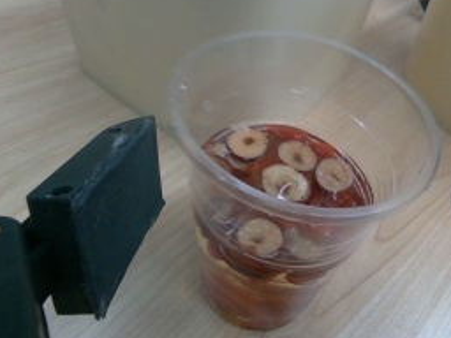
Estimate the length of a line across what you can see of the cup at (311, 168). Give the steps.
Real size ~ 7.2 cm
Endpoints: (286, 34), (331, 269)
Apparent size = sqrt((331 - 286)**2 + (269 - 34)**2) = 239 px
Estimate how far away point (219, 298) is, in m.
0.138
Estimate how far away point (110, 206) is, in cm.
7.3
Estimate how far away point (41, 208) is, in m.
0.062
